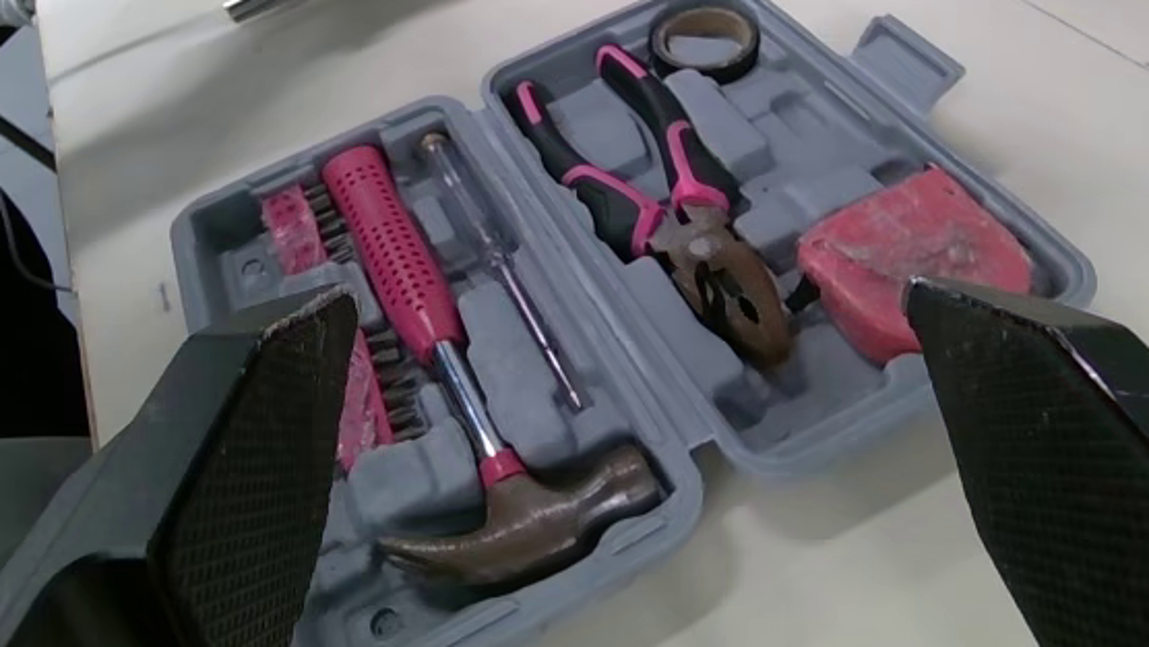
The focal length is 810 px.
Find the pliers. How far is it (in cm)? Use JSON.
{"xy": [722, 278], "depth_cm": 24.8}
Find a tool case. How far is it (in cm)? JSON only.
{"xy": [819, 129], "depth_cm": 29.0}
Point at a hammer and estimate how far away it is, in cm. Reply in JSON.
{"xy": [540, 530], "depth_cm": 20.6}
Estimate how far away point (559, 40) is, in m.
0.33
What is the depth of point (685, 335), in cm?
24.1
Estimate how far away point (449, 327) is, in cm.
25.6
